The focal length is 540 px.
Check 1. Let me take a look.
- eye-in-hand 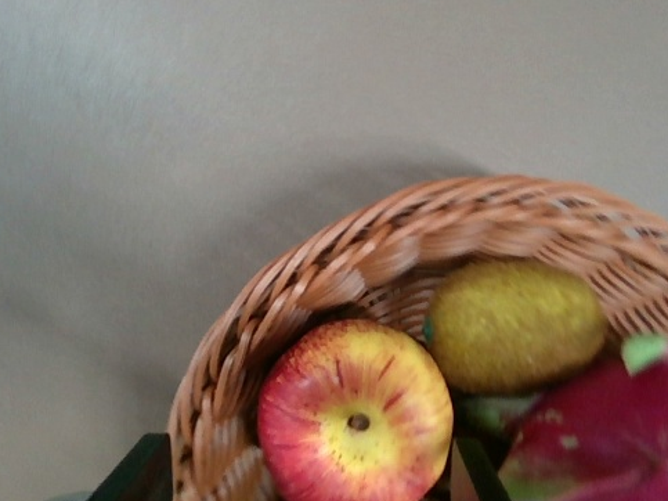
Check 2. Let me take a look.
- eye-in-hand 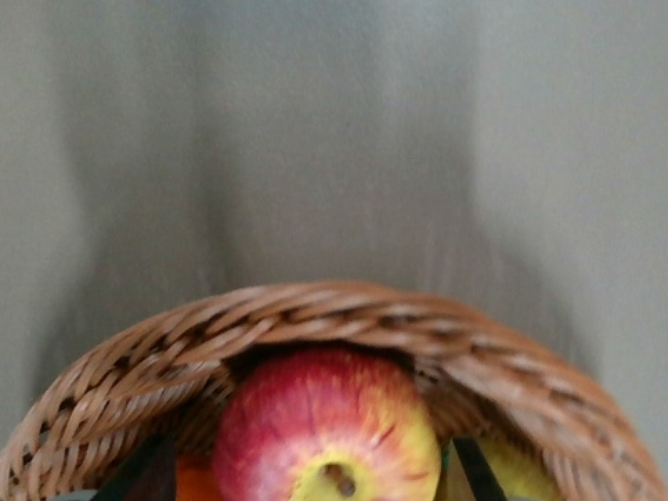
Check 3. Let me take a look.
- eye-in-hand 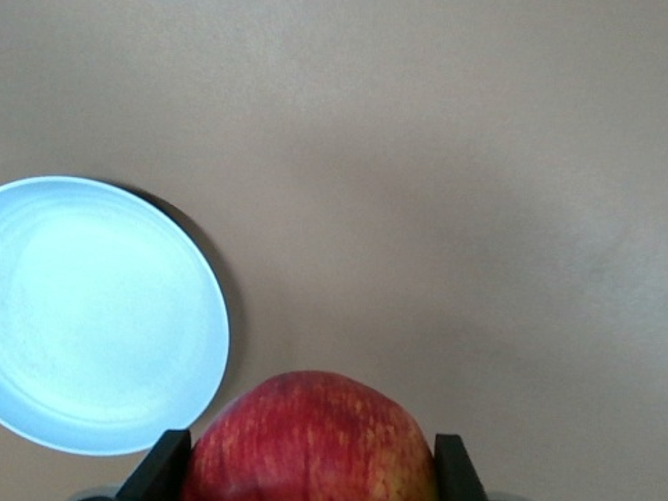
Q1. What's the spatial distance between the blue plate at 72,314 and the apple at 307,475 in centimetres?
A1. 31.5

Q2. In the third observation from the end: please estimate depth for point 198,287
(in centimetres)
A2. 24.3

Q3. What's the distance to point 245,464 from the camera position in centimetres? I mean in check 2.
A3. 15.2

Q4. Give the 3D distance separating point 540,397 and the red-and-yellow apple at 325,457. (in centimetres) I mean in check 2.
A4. 6.5

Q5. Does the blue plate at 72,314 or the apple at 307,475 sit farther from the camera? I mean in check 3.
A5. blue plate

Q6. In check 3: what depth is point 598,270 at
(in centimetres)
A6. 36.4

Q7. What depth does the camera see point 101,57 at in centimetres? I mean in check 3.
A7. 33.8

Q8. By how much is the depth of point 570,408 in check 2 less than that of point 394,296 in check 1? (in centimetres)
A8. 7.4

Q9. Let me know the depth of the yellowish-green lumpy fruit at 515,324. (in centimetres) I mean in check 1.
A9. 18.4

